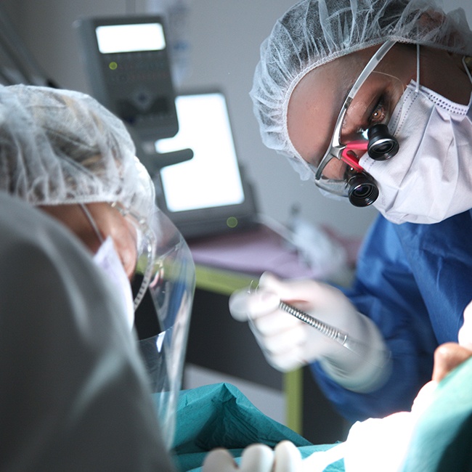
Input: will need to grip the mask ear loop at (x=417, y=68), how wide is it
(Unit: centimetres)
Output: 0.3 centimetres
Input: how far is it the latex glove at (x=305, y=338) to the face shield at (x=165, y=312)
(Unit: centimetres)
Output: 27.0 centimetres
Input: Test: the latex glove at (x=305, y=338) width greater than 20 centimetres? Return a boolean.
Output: false
